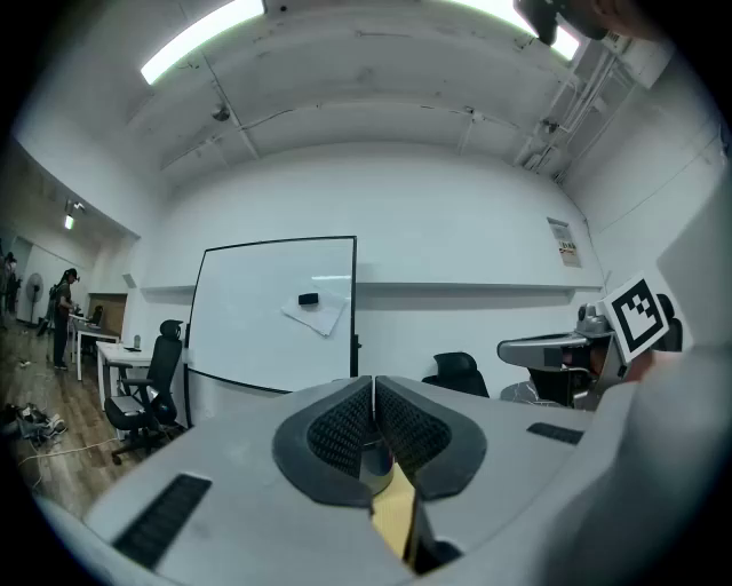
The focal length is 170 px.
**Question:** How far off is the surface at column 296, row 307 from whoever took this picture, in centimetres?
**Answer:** ~88.4 centimetres.

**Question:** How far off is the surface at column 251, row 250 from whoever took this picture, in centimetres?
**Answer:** ~98.6 centimetres.

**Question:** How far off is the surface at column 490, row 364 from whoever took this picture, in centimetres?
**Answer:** ~106.0 centimetres.

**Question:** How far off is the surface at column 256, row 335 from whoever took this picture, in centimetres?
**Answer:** ~85.0 centimetres.

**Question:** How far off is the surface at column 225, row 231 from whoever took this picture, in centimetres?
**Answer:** ~123.7 centimetres.

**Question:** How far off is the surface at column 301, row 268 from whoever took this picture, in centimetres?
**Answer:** ~94.2 centimetres.

